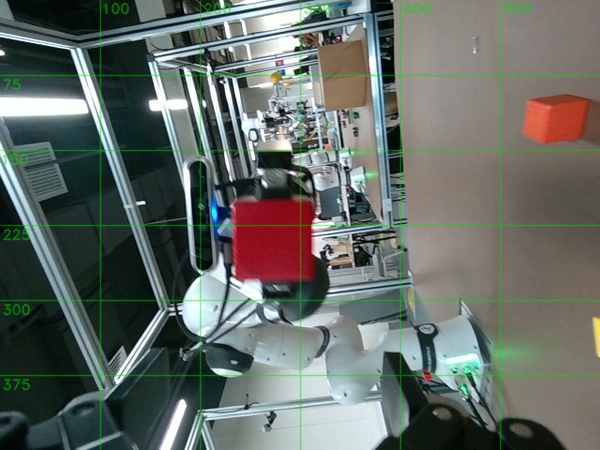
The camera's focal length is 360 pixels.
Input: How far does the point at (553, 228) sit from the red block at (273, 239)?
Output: Approximately 489 millimetres.
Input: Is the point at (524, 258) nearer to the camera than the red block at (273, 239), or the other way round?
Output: The red block at (273, 239).
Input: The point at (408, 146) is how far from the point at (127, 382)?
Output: Approximately 1386 millimetres.
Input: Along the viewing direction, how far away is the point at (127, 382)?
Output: Approximately 121 millimetres.
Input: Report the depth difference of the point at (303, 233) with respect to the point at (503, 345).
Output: Approximately -495 millimetres.
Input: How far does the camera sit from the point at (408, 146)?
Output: Approximately 1378 millimetres.
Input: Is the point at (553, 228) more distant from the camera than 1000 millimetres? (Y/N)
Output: N.
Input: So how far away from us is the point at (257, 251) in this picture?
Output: Approximately 289 millimetres.
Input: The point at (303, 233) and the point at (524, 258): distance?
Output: Approximately 542 millimetres.
